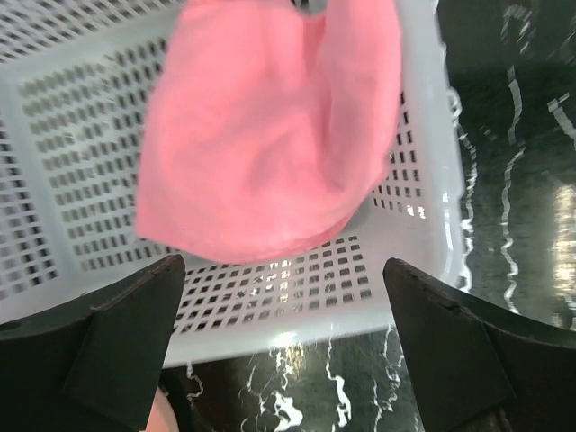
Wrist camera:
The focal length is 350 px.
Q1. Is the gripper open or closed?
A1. The gripper is open.

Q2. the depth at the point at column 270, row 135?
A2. The point at column 270, row 135 lies at roughly 9.2 inches from the camera.

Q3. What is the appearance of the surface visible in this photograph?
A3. The surface is dark and glossy, with white marble-like veins.

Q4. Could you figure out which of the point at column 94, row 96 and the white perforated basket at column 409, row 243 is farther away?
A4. Ranking the point at column 94, row 96 and the white perforated basket at column 409, row 243 by depth, the farther comes out as the point at column 94, row 96.

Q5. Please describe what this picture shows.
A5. The picture shows a pink piece of fabric in a white perforated basket on a dark, white-veined surface, with two black gripper fingers in the foreground.

